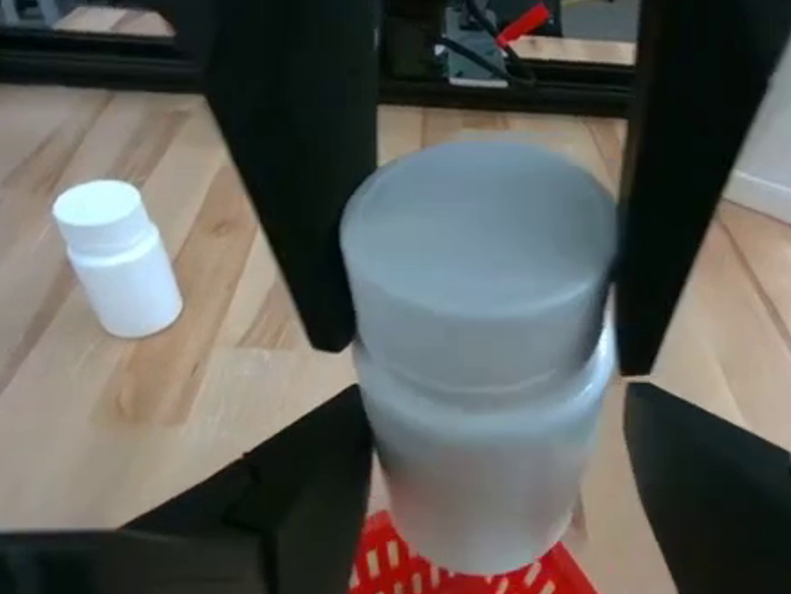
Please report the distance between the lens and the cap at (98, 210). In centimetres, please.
25.9 centimetres.

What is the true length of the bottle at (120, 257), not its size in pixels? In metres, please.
0.077 metres.

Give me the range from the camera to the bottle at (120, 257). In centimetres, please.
26.5 centimetres.

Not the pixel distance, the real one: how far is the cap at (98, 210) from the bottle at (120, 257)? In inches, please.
0.9 inches.

